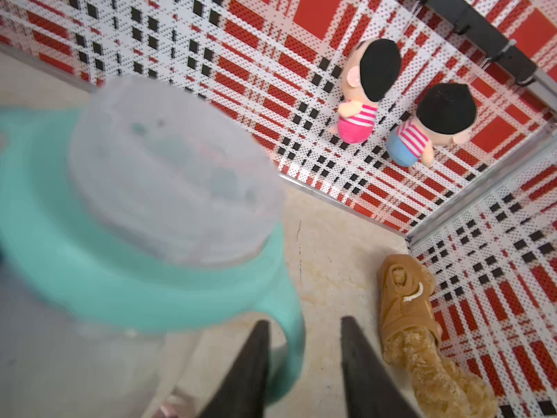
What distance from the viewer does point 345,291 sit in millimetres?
500

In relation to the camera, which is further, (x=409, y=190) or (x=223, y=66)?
(x=409, y=190)

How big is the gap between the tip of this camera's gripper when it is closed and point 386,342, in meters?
0.432

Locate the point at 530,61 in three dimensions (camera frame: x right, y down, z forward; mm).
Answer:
(451, -248, 369)

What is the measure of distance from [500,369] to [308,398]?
41.8 cm

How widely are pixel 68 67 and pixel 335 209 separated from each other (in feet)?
2.338

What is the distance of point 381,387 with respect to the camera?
0.060m

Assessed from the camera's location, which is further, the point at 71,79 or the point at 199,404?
the point at 71,79

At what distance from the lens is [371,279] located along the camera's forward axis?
55.3cm

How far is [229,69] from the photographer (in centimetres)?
52.4

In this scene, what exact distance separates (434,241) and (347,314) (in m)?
0.407

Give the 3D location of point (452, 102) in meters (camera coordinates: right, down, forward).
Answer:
(0.321, -0.183, 0.396)

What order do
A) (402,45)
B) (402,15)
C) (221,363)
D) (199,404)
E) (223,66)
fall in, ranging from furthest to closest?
(223,66) → (402,45) → (402,15) → (221,363) → (199,404)

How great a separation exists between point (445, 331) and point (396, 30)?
65.8cm

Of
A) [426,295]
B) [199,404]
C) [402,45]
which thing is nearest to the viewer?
[199,404]

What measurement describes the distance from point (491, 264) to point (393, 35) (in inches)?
20.72

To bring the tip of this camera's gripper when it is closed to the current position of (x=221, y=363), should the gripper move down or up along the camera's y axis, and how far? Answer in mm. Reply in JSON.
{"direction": "down", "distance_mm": 153}

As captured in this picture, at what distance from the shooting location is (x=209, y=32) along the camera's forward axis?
0.480 metres

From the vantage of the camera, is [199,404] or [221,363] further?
[221,363]

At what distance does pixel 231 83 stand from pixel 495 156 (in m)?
0.666

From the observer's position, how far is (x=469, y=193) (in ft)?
1.942

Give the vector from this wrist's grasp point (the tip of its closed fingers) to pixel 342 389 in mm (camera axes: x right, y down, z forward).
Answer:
(96, 228, 286)

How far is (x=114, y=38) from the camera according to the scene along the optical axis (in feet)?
1.714

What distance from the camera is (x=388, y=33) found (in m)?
0.416

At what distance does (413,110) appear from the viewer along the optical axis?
50.2cm

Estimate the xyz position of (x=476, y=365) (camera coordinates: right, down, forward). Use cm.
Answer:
(43.9, 32.3, 47.7)

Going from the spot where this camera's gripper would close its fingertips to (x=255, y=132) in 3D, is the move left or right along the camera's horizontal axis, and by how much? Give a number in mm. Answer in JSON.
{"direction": "left", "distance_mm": 68}
